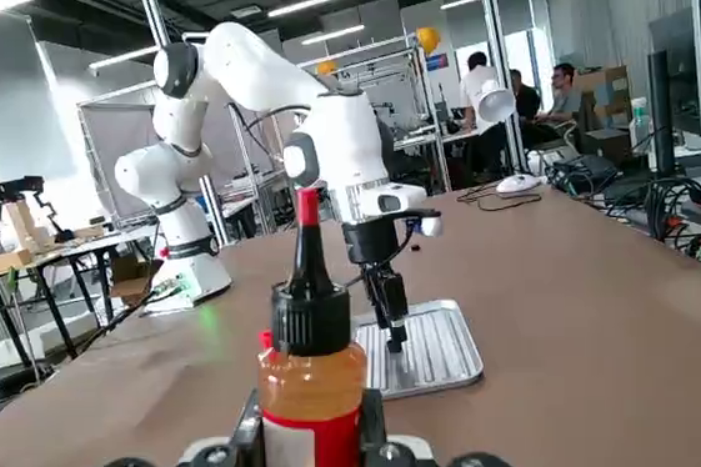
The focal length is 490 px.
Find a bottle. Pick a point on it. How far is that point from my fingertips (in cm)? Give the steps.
Where the fingertips would meet: pixel (318, 408), depth ≈ 15.6 cm
Bottle: pixel (311, 373), depth ≈ 12.2 cm
Forward = object depth − fingertip depth = 12.2 − 15.6 = -3.4 cm
Right of the fingertips ≈ 0.0 cm
Down from the fingertips ≈ -2.1 cm
Total distance = √(forward² + right² + down²) = √((-3.4)² + 0.0² + (-2.1)²) = 4.0 cm
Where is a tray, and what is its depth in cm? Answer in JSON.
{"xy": [439, 358], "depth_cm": 65.4}
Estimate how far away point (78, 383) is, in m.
0.889
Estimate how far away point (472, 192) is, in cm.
167.5
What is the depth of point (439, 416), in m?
0.544
